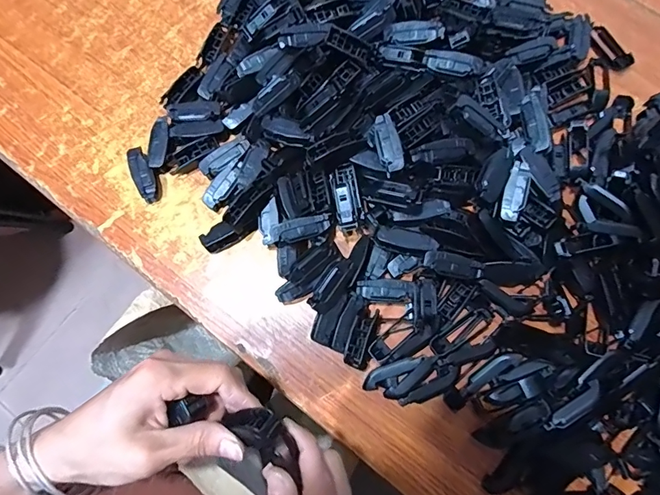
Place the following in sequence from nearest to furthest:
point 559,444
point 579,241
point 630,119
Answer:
1. point 559,444
2. point 579,241
3. point 630,119

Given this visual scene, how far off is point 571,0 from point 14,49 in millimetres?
550

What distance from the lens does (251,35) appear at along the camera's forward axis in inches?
15.19

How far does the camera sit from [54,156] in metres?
0.396

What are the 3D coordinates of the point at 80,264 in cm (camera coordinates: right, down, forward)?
(-58.6, 3.9, 100.2)

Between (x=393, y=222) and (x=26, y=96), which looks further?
(x=26, y=96)

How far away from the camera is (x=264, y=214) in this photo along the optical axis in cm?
36.7

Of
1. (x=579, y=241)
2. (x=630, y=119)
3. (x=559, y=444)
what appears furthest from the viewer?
(x=630, y=119)

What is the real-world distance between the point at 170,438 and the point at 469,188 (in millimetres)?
279

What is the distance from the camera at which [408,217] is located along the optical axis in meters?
0.349

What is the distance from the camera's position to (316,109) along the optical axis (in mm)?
343

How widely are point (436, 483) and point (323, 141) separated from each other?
0.941 ft

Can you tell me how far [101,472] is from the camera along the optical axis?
22.6 centimetres

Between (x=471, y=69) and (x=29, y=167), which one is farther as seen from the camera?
(x=29, y=167)

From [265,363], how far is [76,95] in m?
0.312

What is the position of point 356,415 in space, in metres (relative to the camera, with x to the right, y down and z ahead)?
(0.022, 0.136, 0.345)

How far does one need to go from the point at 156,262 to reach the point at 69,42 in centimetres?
24.4

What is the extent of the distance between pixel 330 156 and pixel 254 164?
0.076 m

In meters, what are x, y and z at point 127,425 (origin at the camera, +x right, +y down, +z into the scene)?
(-0.109, 0.096, 0.229)

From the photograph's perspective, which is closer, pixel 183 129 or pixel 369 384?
pixel 369 384

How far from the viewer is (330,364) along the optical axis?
35.7cm

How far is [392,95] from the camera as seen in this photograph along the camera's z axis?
36.0 cm

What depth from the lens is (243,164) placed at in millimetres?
376
